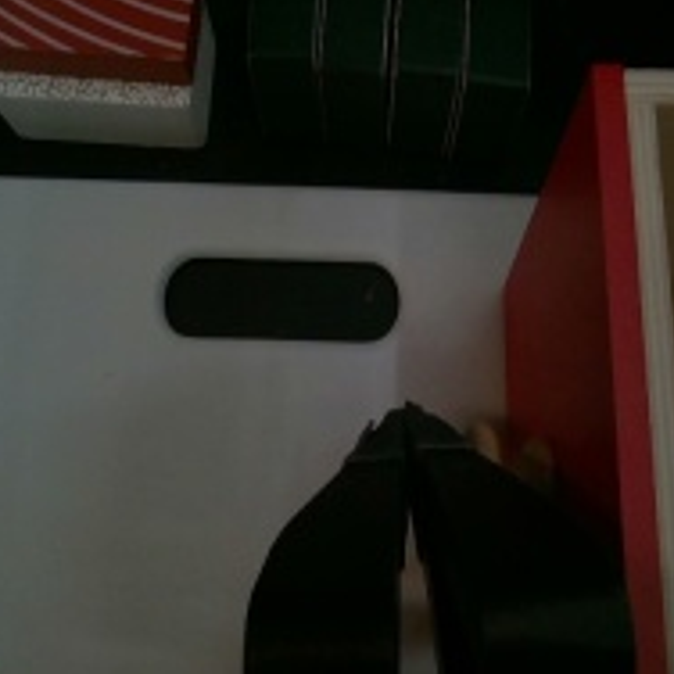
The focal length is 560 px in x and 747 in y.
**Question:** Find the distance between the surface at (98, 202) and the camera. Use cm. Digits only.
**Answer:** 20.5

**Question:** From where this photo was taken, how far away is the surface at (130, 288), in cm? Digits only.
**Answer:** 19.8

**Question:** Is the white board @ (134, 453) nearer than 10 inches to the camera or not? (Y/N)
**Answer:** Y

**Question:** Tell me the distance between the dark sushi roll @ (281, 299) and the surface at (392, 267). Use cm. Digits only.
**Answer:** 3.9

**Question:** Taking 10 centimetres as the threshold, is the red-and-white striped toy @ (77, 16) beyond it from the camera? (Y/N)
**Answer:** Y

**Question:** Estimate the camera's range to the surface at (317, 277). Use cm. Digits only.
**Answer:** 19.5

